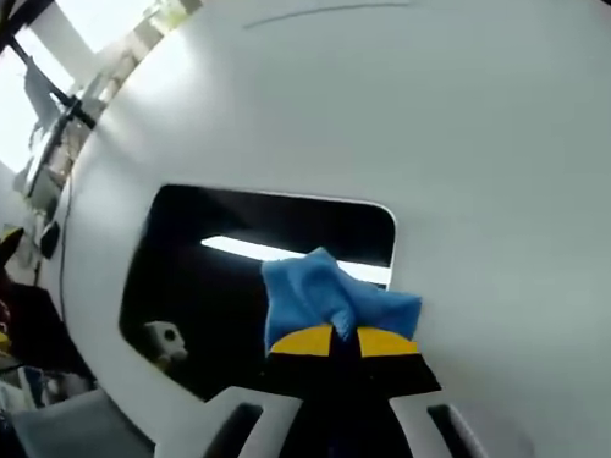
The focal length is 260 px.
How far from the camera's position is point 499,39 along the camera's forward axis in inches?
6.66

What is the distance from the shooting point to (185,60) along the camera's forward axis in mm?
379

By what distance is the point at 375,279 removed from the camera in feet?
0.45

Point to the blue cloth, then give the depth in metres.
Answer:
(326, 294), 0.117 metres

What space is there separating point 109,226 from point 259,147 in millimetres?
232

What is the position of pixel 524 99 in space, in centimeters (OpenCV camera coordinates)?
(18.7, -11.0, 14.0)

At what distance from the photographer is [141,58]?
3.18 meters

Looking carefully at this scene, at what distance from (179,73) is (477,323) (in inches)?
20.42

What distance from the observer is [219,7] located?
0.50 meters

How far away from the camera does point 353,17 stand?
25.4cm

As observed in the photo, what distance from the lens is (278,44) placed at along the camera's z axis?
276 millimetres

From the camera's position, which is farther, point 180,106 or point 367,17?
point 180,106

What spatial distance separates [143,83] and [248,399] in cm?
63.0

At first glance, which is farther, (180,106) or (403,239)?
(180,106)

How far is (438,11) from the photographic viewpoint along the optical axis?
21.4 cm

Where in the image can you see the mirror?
(209,279)

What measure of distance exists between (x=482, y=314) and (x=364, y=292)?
0.07 meters

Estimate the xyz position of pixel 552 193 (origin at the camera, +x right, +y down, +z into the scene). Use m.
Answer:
(0.168, -0.021, 0.114)

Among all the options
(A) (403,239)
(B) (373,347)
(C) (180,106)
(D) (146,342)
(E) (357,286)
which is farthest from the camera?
(C) (180,106)
